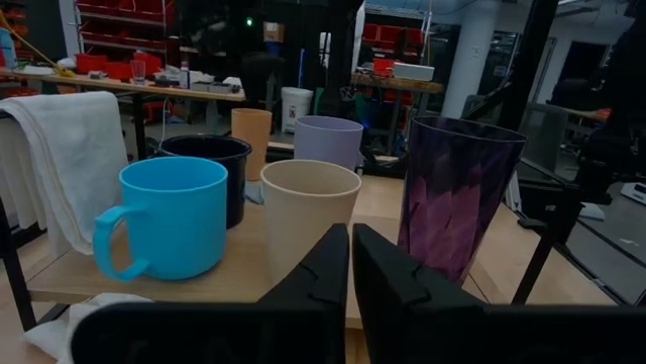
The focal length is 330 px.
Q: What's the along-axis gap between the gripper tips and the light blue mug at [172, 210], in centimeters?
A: Still 13.5 cm.
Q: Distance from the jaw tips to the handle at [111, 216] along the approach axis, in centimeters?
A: 11.2 cm from the fingertips.
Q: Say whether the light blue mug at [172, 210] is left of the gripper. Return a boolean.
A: True
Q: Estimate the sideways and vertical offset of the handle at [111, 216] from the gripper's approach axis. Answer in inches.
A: In the gripper's own frame, pointing the fingers straight at the handle at [111, 216] calls for a shift of 6.4 in to the left and 1.8 in down.
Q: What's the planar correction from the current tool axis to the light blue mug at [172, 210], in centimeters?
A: Shift 13.0 cm to the left and 5.0 cm down.
